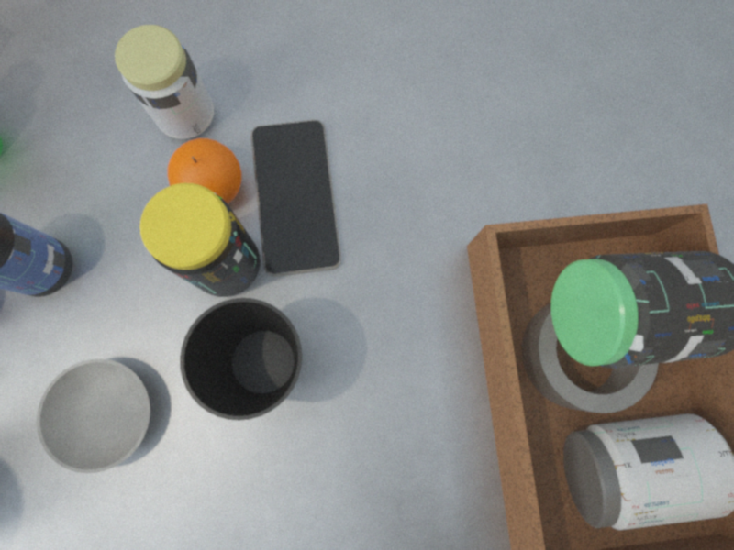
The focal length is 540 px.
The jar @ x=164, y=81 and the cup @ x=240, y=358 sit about twenty-five centimetres from each other.
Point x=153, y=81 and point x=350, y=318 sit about twenty-seven centimetres from each other.
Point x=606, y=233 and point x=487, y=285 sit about fourteen centimetres from each other.
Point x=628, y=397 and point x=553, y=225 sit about sixteen centimetres from each other.
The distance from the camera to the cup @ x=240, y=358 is fifty centimetres.
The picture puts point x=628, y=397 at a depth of forty-six centimetres.
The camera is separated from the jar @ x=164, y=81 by forty-five centimetres.
